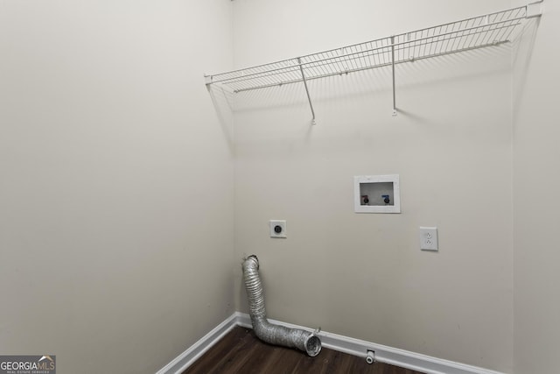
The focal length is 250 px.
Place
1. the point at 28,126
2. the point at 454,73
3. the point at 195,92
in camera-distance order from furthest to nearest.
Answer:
the point at 195,92 → the point at 454,73 → the point at 28,126

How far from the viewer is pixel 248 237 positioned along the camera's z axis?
1.84 meters

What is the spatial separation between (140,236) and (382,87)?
5.00 feet

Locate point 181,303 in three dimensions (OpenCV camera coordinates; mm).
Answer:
(-562, 665, 1423)

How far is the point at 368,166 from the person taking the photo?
1.48 meters

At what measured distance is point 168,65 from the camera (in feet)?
4.46

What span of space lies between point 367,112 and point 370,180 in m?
0.40

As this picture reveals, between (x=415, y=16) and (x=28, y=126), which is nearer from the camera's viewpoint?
(x=28, y=126)

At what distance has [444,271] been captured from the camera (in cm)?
134

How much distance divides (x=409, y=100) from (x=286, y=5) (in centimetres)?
103

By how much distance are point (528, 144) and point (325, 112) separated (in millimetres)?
971

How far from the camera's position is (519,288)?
1.16 m

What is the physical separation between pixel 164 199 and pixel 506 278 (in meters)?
1.78

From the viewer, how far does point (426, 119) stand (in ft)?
4.43

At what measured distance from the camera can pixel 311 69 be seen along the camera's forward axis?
159 centimetres

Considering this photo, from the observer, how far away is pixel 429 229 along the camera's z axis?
1.36m

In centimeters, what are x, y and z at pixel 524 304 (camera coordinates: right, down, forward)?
(110, 53, 112)

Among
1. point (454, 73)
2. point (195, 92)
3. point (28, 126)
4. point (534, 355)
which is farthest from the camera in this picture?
point (195, 92)

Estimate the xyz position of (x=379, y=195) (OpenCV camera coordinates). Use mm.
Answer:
(589, 52, 1478)

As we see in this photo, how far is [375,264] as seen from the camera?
1.48 metres

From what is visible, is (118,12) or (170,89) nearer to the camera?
(118,12)

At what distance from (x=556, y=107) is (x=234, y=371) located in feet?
6.19

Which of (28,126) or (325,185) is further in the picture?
(325,185)
